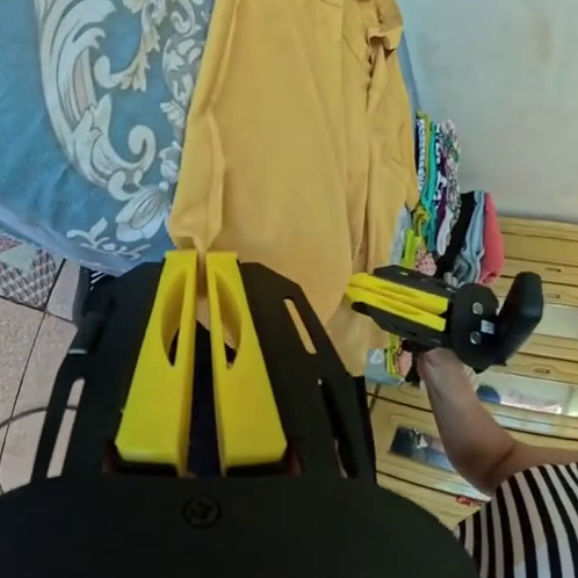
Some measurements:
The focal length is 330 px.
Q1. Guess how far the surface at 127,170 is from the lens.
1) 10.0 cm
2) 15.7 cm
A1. 2) 15.7 cm

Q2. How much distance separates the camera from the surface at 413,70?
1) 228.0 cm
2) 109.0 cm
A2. 2) 109.0 cm

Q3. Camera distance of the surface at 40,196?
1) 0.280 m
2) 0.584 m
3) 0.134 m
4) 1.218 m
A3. 3) 0.134 m

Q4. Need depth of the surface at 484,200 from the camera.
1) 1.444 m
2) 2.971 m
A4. 1) 1.444 m

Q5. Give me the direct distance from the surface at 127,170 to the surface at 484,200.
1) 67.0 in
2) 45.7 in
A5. 1) 67.0 in

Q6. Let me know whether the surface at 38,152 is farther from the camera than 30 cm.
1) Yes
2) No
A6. 2) No

